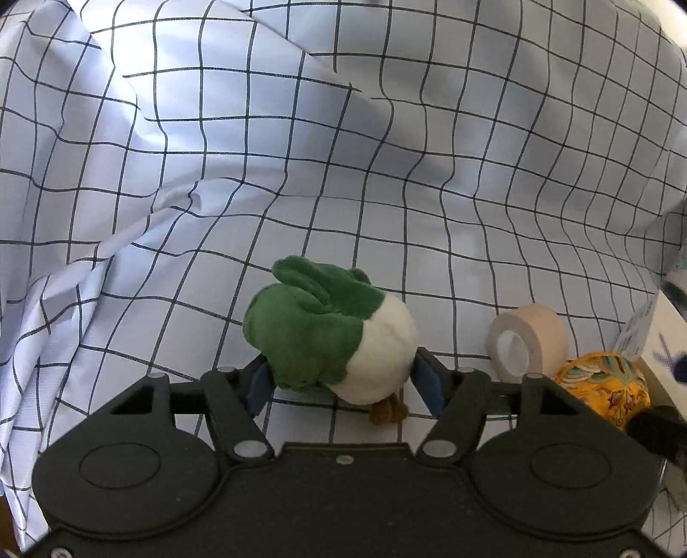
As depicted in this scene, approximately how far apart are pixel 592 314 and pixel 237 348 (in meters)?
0.27

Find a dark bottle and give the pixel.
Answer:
[657,429]

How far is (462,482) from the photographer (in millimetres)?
48

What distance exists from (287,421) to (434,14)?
10.60 inches

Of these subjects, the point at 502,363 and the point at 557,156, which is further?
the point at 557,156

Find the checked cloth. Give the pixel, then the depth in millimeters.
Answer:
(300,150), 233 millimeters

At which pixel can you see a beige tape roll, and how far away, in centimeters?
(525, 343), 14.8 centimeters

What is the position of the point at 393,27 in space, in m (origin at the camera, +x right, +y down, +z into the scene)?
(0.031, -0.171, 0.165)

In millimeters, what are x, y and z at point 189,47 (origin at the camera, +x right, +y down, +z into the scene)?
(-102, -150, 147)

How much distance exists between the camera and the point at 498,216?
262mm

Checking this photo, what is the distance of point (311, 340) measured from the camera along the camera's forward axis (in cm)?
12.1

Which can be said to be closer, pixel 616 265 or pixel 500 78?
pixel 500 78

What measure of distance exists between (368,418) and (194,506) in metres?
0.12

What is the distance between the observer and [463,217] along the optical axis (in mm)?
253

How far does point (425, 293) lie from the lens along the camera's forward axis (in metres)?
0.20

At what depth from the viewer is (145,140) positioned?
0.20 meters

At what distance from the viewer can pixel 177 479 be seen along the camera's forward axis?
4.6cm

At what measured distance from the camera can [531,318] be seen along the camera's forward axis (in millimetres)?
149

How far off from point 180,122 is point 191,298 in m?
0.13

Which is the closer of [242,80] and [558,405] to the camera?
[558,405]
